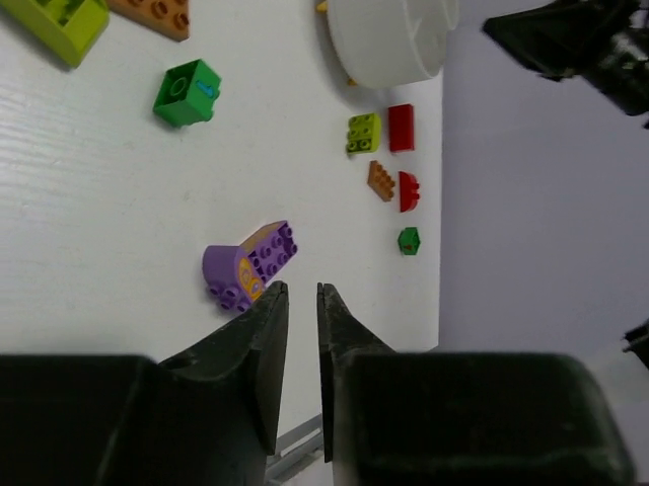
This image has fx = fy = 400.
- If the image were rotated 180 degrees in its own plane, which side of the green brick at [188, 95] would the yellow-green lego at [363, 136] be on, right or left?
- Left
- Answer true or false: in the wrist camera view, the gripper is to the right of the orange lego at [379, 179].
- False
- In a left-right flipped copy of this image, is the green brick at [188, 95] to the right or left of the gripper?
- Right
